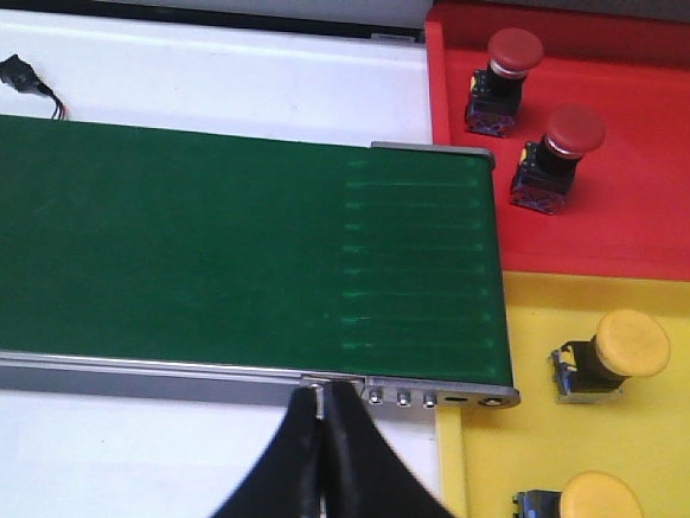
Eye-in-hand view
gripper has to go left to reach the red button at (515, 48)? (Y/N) N.
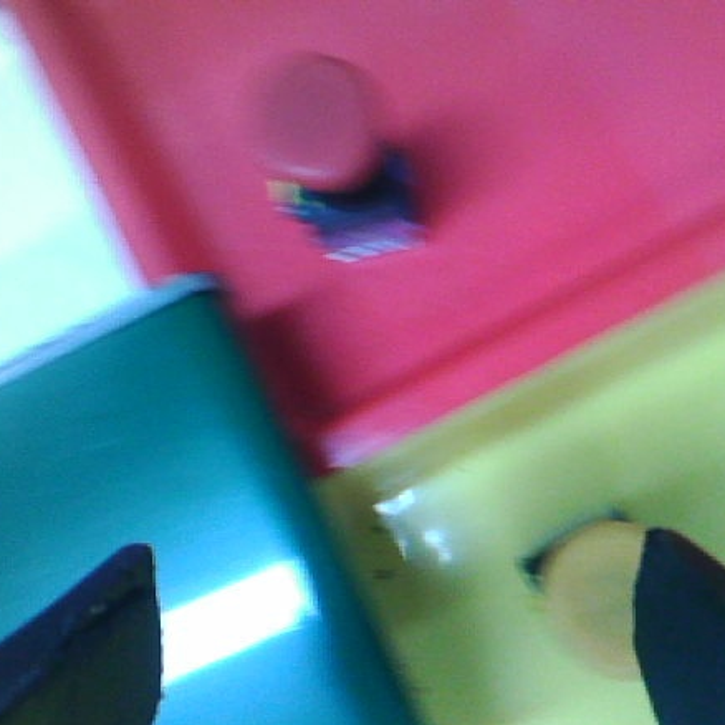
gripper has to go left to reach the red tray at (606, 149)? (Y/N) N.
